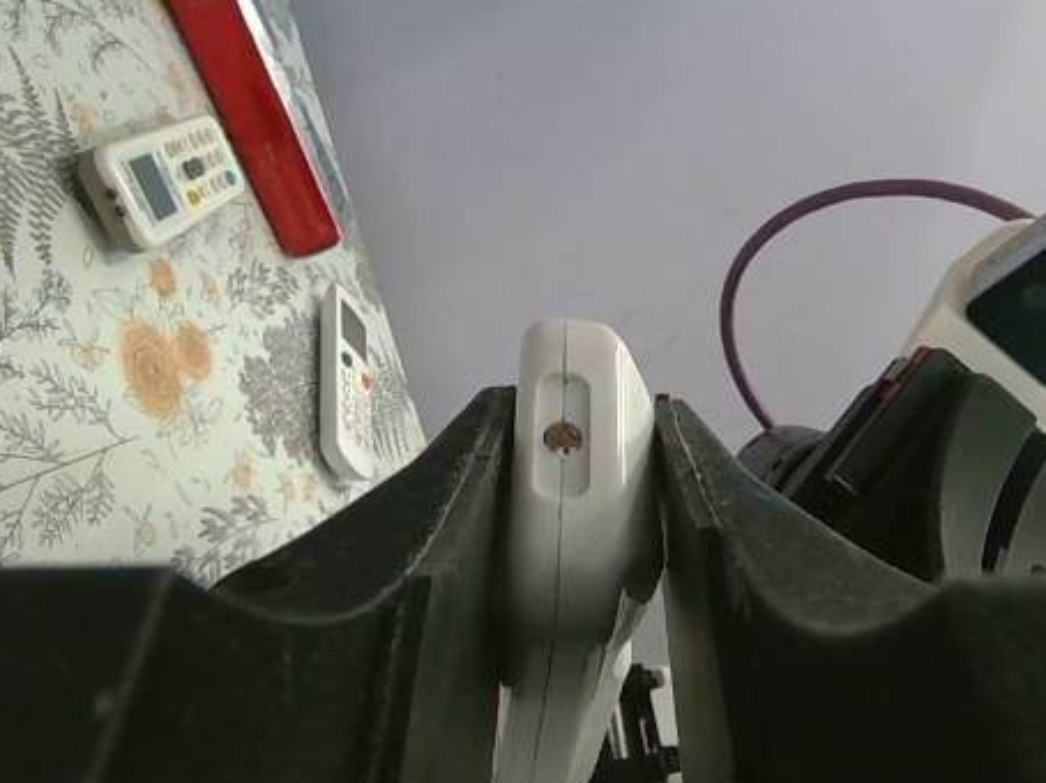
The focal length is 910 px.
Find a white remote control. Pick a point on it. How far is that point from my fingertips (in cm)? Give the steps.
Where the fingertips would meet: at (586, 417), depth ≈ 14.9 cm
White remote control: at (155, 183), depth ≈ 41.3 cm
Ahead = object depth - fingertip depth = 41.3 - 14.9 = 26.4 cm
Right of the fingertips ≈ -20.1 cm
Down from the fingertips ≈ -7.5 cm
Straight-line distance = sqrt(ahead^2 + right^2 + down^2) = sqrt(26.4^2 + (-20.1)^2 + (-7.5)^2) = 34.0 cm
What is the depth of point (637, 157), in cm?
80.8
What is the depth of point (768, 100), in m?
0.80
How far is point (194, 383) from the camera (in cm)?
43.7
